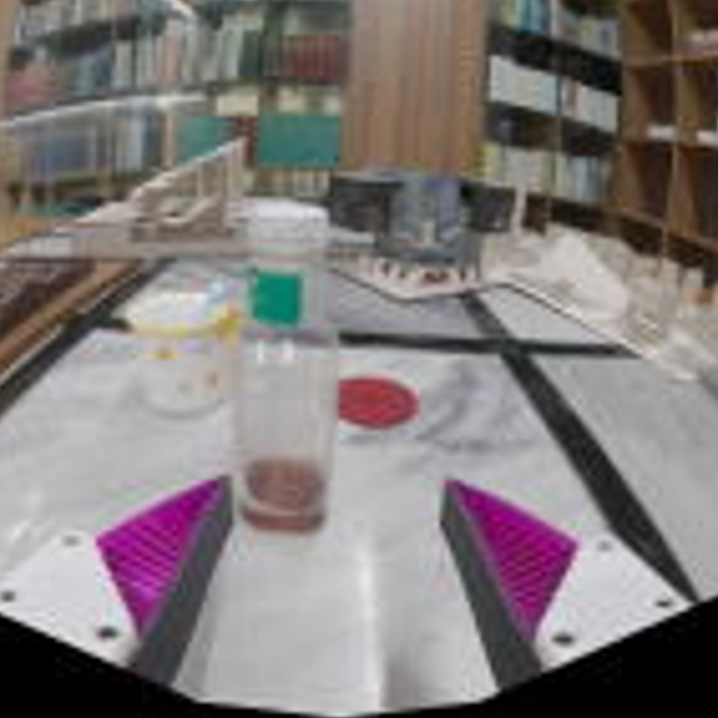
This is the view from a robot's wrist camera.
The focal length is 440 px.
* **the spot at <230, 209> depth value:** 0.9 m
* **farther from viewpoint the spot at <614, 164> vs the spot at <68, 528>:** the spot at <614, 164>
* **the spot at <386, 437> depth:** 0.4 m
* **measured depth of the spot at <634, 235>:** 2.4 m
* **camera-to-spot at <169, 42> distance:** 1.8 m
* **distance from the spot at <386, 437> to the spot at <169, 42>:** 2.5 m
